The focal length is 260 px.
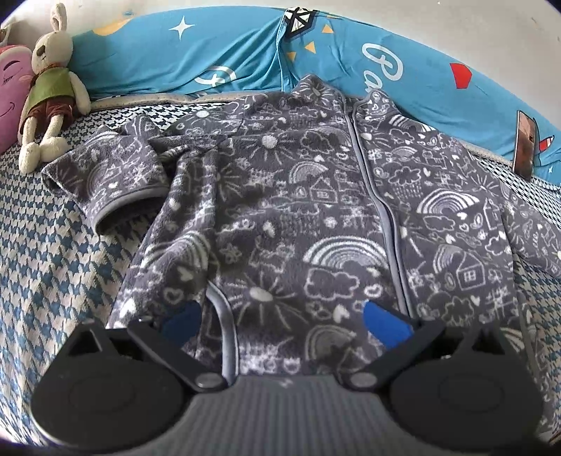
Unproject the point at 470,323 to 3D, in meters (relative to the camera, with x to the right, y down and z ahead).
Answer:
(0.149, 0.067, 0.164)

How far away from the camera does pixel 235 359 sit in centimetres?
13.4

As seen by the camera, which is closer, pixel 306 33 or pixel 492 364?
pixel 492 364

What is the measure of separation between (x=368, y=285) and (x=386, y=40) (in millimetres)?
410

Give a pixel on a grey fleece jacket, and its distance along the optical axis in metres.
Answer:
(298, 210), 0.220 metres

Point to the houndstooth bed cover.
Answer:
[53,253]

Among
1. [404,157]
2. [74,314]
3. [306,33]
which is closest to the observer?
[74,314]

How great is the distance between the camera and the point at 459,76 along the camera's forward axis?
1.096 feet

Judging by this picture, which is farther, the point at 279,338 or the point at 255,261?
the point at 255,261

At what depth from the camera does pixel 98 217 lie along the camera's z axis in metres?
0.170

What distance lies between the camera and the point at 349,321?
163mm

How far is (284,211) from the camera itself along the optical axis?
0.216m

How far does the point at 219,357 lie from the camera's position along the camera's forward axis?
139 millimetres

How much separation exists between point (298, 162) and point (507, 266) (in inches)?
9.73

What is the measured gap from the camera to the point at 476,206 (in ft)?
0.751

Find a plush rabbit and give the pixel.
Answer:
(53, 88)

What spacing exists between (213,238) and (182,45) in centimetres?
37.3

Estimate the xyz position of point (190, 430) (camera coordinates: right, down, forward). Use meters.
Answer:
(-0.019, 0.038, 0.039)

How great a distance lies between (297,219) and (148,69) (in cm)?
40.0

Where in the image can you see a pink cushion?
(11, 95)

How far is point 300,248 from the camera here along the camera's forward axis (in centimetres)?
20.3
